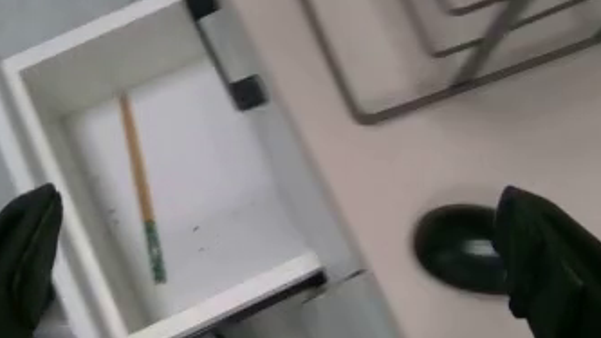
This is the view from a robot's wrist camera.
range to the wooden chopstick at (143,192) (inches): 27
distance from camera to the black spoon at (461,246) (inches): 10
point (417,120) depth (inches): 12
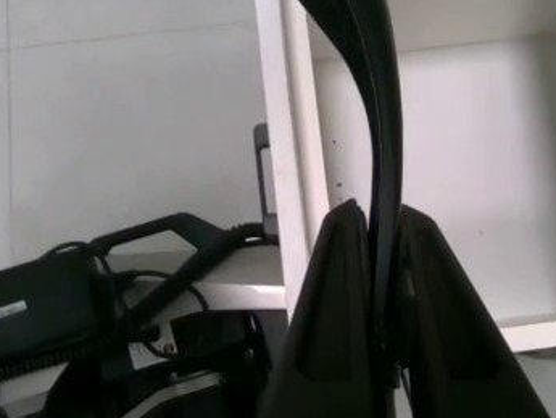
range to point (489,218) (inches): 19
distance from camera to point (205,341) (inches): 26
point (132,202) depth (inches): 37
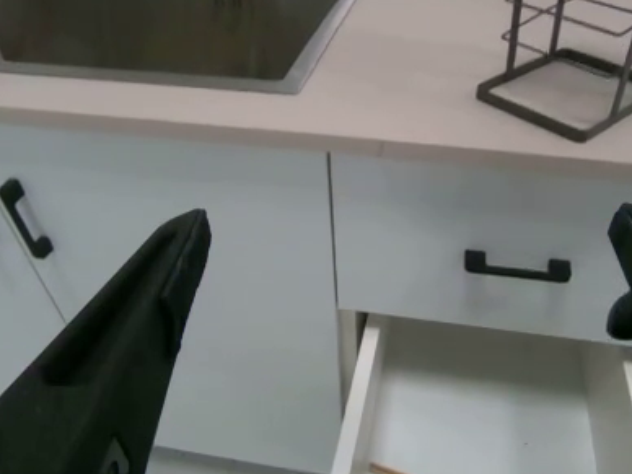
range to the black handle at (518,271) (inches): 19
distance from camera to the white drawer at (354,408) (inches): 22
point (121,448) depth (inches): 3
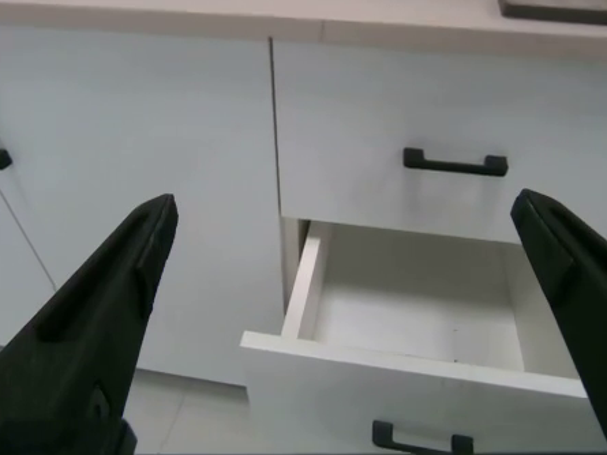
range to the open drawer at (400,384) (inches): 16
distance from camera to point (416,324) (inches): 25
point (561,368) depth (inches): 19
